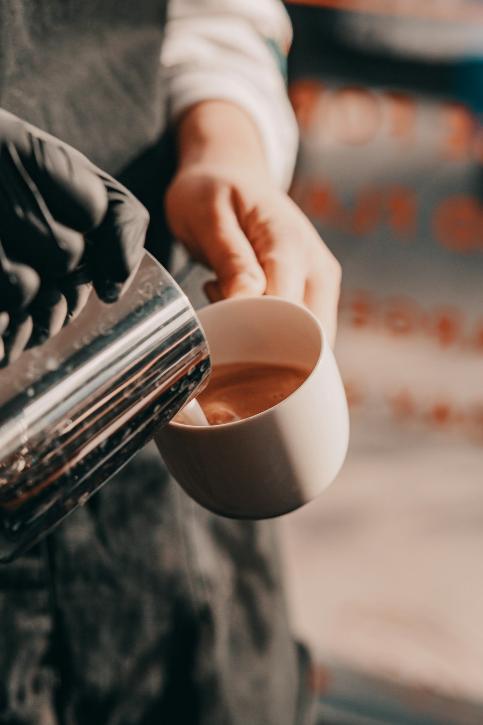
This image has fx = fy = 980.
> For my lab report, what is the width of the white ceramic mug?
9.3 cm
